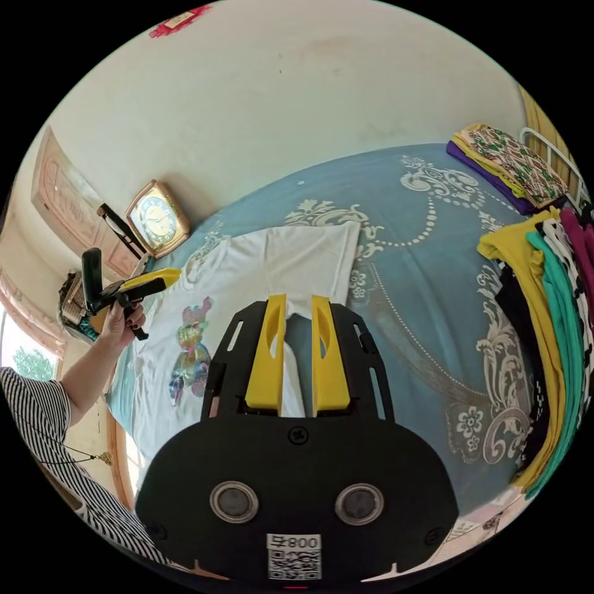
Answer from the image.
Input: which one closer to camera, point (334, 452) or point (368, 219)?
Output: point (334, 452)
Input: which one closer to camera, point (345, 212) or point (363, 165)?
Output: point (345, 212)
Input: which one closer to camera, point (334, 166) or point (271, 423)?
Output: point (271, 423)
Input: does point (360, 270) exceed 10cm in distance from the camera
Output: yes
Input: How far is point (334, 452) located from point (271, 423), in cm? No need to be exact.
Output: 2cm
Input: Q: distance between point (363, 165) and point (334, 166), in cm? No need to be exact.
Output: 10cm
